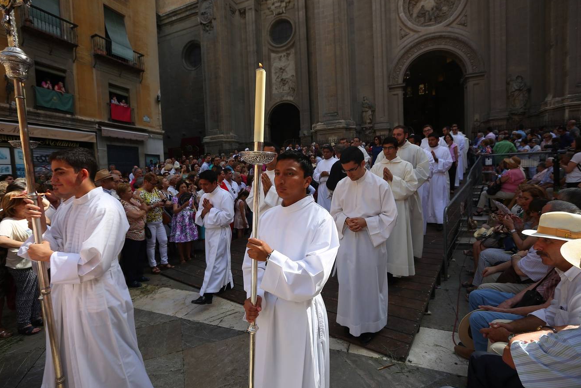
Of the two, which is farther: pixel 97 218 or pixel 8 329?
pixel 8 329

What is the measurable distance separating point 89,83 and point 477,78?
19.1 metres

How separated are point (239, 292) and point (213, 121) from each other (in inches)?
725

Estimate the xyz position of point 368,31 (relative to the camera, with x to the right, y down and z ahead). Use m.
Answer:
(4.46, -9.25, 17.76)

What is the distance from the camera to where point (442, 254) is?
5.68 m

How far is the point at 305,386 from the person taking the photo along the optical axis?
1.97 meters

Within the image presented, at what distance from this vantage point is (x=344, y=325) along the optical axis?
3.63 meters

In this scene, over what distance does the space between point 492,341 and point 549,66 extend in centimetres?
1728

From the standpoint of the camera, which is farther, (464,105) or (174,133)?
(174,133)

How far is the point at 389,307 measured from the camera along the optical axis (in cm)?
409

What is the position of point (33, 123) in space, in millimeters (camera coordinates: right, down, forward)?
(-10224, -2790, 12291)

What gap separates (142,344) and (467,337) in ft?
11.8

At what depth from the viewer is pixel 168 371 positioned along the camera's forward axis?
3160 millimetres

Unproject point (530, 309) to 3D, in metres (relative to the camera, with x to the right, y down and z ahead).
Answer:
(1.99, 0.95, 2.60)

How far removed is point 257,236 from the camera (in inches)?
70.7

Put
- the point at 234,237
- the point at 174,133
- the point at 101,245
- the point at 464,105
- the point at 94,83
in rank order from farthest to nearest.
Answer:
the point at 174,133 → the point at 464,105 → the point at 94,83 → the point at 234,237 → the point at 101,245

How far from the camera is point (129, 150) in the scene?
54.4 feet

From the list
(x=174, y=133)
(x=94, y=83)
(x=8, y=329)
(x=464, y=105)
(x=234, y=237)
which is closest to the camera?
(x=8, y=329)

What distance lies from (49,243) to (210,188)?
275 centimetres

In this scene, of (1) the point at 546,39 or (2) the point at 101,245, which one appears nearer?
(2) the point at 101,245

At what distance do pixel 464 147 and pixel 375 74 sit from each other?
840 cm

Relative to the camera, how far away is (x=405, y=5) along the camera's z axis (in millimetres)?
17066

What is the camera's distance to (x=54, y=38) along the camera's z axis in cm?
1265
